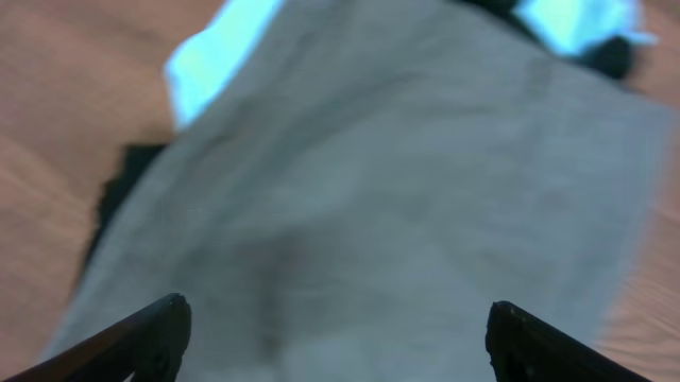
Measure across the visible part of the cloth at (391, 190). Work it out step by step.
True size ≈ 36.2 cm
Edge pixels: (134, 190), (651, 190)
Size in the image = 651 − 134 = 517 px
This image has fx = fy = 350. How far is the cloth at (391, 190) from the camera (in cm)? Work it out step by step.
Depth = focal length × true size ÷ size in the image = 350 × 36.2 ÷ 517 = 24.5 cm
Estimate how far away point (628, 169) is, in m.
0.246
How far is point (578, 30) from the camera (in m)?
0.265
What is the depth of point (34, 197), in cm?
23.4
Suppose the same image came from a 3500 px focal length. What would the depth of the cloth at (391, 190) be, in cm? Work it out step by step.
Depth = focal length × true size ÷ size in the image = 3500 × 36.2 ÷ 517 = 245.1 cm
